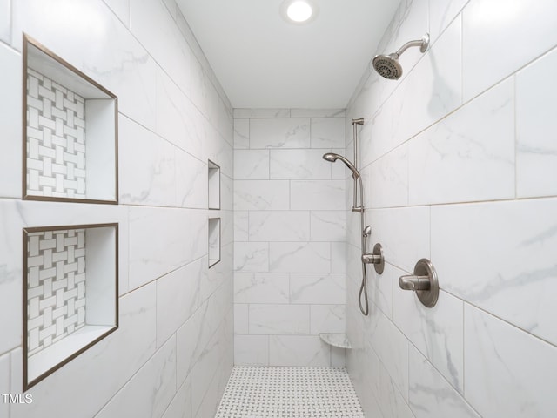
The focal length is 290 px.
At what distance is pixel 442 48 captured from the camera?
92 centimetres

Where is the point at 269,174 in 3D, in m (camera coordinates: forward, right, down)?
(2.66, -0.08, -0.32)

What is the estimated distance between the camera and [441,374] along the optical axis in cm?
94

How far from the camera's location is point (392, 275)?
1.42 metres

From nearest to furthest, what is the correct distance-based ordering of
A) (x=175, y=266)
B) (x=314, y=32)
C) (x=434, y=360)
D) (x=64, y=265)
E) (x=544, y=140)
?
(x=544, y=140), (x=64, y=265), (x=434, y=360), (x=175, y=266), (x=314, y=32)

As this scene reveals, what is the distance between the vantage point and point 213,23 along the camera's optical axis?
1453 millimetres

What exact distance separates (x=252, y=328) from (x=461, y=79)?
2.46 metres

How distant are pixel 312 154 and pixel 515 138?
2.08 metres

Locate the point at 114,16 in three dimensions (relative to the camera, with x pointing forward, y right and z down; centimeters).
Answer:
(84, -47, -55)

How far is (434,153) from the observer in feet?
3.21

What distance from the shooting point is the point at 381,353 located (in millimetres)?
1584

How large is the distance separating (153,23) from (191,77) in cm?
45

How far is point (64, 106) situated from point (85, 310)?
555mm

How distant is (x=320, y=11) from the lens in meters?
1.36

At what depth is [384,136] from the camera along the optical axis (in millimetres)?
1534

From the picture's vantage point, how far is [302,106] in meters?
2.62

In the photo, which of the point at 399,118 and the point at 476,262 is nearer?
the point at 476,262

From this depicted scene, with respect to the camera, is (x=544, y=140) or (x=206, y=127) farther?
(x=206, y=127)

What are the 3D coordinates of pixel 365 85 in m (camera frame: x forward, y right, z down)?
(1.97, 0.59, -0.83)

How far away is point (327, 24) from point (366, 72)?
0.57 meters

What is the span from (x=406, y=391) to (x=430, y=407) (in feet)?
0.73

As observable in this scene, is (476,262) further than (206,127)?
No

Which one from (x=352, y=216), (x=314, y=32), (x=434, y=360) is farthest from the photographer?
(x=352, y=216)
